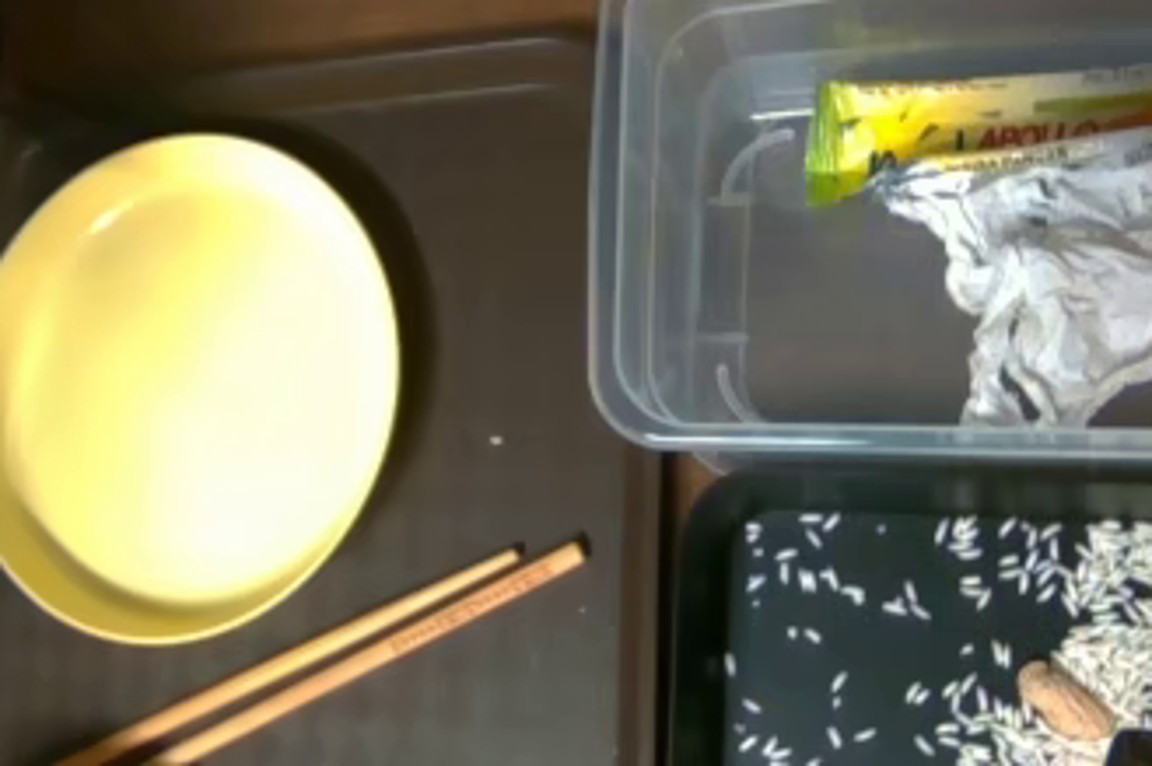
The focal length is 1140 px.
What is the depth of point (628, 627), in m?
0.363
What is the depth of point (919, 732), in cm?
33.3
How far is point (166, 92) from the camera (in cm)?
45.1
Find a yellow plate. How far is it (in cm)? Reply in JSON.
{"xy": [180, 376], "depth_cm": 42.7}
